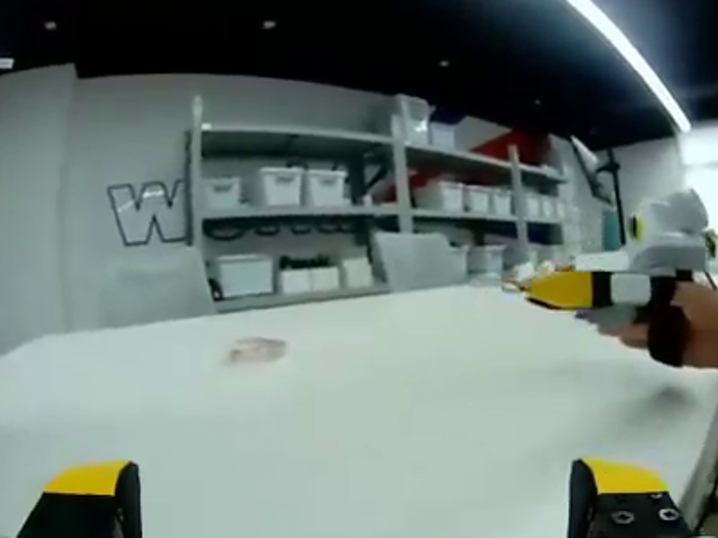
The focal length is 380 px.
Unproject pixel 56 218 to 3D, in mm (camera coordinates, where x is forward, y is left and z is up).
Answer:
(1979, 2043, 393)

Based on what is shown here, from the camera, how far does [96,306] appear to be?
227.1 cm

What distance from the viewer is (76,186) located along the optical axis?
7.284 feet

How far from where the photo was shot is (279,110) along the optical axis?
10.323ft

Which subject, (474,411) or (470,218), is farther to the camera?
(470,218)

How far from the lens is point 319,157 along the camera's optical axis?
311.6 centimetres

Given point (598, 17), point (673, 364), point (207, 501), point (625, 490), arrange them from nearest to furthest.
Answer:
point (625, 490)
point (207, 501)
point (673, 364)
point (598, 17)

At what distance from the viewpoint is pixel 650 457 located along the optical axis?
0.505 feet

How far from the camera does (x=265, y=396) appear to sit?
35.4 centimetres

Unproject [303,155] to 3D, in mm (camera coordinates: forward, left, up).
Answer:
(2998, 449, 928)

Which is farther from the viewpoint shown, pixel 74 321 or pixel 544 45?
pixel 544 45

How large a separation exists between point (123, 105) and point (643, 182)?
6.101 meters

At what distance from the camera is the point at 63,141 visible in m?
2.107

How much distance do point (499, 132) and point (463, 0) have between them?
97.08 inches

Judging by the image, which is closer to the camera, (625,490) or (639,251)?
(625,490)

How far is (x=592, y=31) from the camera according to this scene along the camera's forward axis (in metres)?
2.511

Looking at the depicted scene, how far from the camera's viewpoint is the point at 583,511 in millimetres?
73

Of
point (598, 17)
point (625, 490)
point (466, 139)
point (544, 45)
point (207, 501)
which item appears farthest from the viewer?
point (466, 139)

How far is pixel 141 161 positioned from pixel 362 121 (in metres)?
2.112

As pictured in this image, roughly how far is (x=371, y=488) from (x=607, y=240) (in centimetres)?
223.5

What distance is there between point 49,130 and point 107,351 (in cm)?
244.4

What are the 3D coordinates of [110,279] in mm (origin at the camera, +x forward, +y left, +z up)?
(1232, 943, -23)

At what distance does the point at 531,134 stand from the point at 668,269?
5.526m
